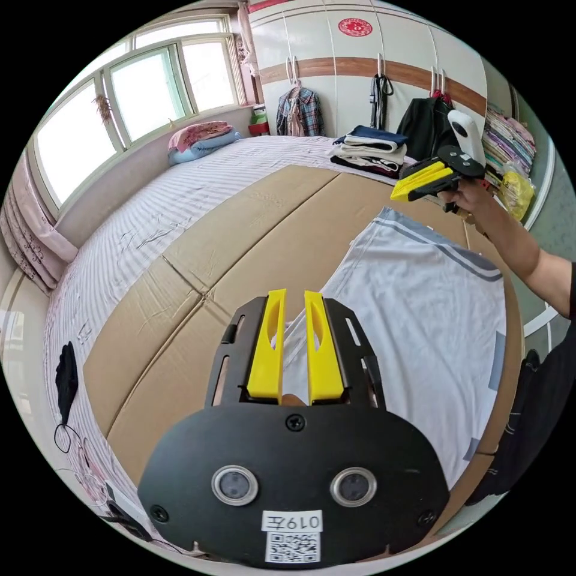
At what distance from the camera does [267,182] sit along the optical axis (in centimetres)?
65.7

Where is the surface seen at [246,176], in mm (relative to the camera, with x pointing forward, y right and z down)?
(790, -249, -639)

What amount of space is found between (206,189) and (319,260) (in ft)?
2.76

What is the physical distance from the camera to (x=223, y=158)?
112.8 cm

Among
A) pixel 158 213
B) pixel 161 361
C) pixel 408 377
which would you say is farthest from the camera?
pixel 158 213

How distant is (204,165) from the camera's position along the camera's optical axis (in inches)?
42.89

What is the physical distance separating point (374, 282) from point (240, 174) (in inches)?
37.32

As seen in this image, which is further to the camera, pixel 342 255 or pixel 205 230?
pixel 205 230

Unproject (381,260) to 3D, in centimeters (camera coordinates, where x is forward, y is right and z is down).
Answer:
(36.8, 21.9, -7.7)

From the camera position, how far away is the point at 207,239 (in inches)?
19.02

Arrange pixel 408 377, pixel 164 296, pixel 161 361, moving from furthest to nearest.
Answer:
pixel 164 296
pixel 161 361
pixel 408 377

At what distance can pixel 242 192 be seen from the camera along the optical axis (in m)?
0.63

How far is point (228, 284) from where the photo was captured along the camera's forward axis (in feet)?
1.27

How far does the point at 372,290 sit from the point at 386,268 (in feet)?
0.25

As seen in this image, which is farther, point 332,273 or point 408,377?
point 332,273

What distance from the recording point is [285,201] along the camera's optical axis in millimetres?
549

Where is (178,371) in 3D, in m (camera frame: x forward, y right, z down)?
(0.288, -0.240, 0.168)

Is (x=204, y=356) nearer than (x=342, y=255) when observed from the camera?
Yes

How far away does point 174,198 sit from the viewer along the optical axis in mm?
813

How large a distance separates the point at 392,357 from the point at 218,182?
112.5 centimetres

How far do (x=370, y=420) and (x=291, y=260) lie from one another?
37.8cm

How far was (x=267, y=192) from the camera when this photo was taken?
0.60m

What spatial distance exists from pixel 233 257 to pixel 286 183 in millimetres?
436
